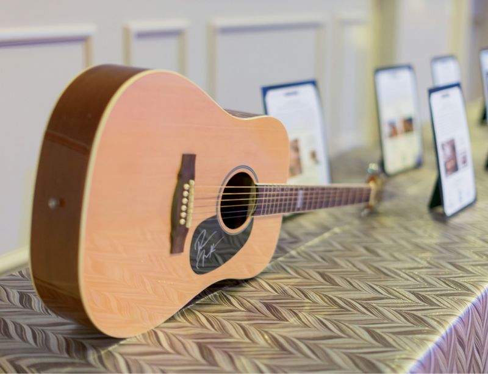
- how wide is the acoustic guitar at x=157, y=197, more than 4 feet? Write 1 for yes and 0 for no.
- 0
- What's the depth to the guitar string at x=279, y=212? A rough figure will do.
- 7 feet
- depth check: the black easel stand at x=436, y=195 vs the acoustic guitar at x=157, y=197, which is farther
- The black easel stand
